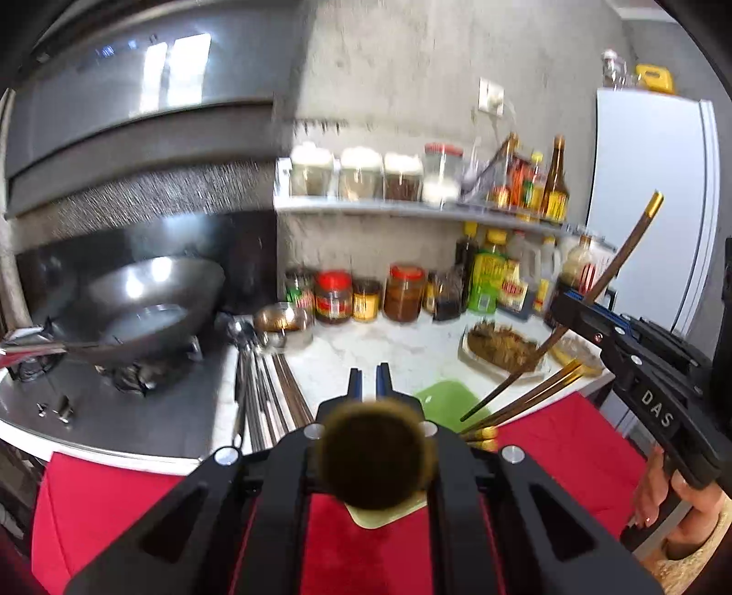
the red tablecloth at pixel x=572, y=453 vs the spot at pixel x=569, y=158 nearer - The red tablecloth at pixel x=572, y=453
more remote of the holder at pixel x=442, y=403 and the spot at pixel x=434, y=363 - The spot at pixel x=434, y=363
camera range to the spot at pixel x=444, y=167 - 21 in
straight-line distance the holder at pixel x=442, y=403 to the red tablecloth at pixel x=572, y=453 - 12 in
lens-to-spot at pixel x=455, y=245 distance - 29 in
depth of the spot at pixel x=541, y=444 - 14 in
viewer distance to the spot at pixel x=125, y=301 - 17 in
